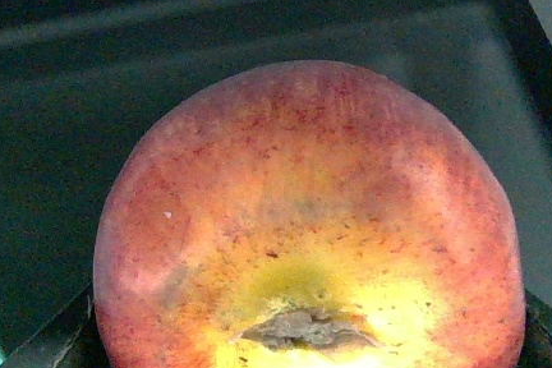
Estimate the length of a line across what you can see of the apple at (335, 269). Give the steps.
Real size ≈ 6.2 cm
Edges: (93, 269), (519, 269)
Size in pixels = 519 - 93 = 426 px
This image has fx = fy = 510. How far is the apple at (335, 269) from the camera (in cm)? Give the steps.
Depth = focal length × real size / size in pixels = 510 × 6.2 / 426 = 7.4 cm
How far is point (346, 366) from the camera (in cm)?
6.9
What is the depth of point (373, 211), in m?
0.066
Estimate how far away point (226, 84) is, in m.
0.076
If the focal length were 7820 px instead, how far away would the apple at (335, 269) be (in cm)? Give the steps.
Depth = focal length × real size / size in pixels = 7820 × 6.2 / 426 = 113.8 cm
